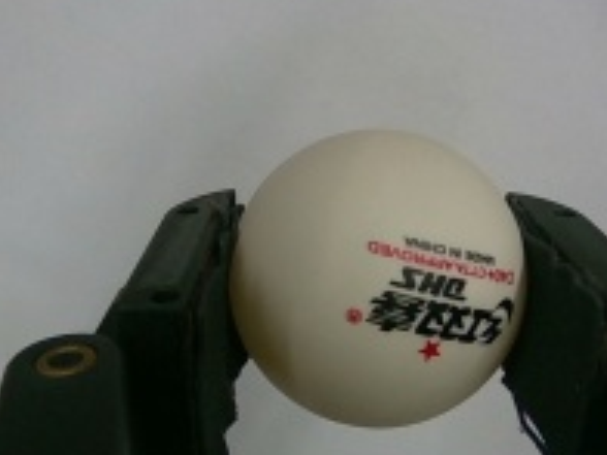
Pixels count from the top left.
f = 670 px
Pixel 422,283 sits 7cm from the camera.
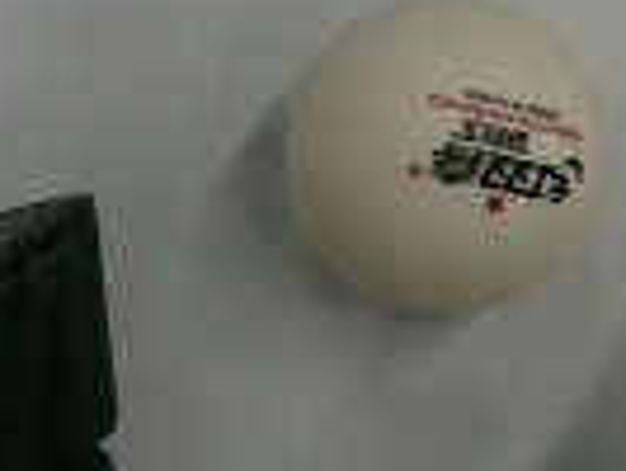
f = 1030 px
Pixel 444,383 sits 14cm from the camera.
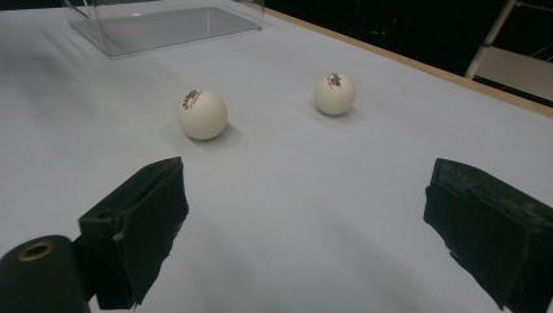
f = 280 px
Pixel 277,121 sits 27cm from the camera.
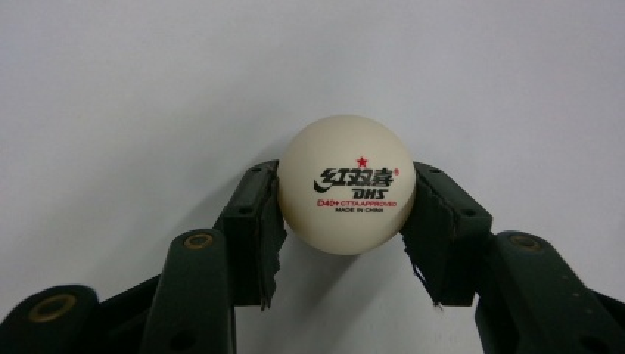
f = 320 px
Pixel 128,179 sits 12cm from the camera.
